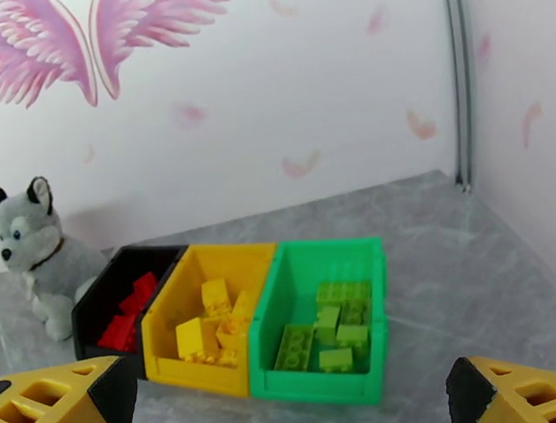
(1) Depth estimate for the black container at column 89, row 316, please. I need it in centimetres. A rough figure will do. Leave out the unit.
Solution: 42
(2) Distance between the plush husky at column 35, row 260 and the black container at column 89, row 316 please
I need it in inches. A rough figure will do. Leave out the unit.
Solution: 4
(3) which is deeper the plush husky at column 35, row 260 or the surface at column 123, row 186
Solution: surface at column 123, row 186
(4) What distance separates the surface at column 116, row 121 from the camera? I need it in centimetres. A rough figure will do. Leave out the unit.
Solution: 57
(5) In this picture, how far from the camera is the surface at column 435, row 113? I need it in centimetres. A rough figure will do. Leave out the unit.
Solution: 60
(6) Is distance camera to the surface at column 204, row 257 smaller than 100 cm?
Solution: Yes.
